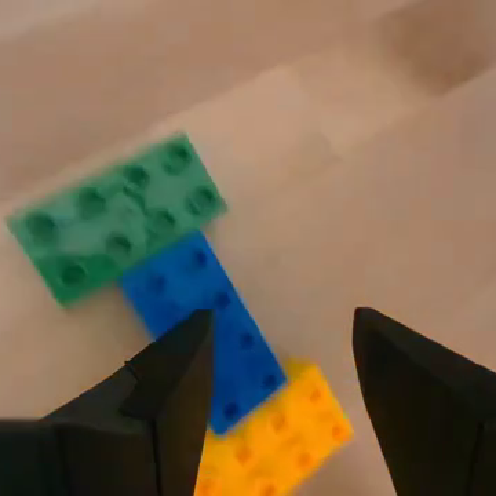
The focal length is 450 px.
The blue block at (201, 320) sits 0.9 inches from the gripper's fingertips.
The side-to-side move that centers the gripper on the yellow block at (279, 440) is 0.2 inches right.
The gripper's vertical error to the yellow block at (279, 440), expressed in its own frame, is 2.4 inches down.
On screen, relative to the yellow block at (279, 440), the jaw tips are higher.
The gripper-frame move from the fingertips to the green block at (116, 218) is 2.0 inches left, 0.6 inches up and 1.8 inches forward.
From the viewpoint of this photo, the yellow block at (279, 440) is 6.2 inches away.
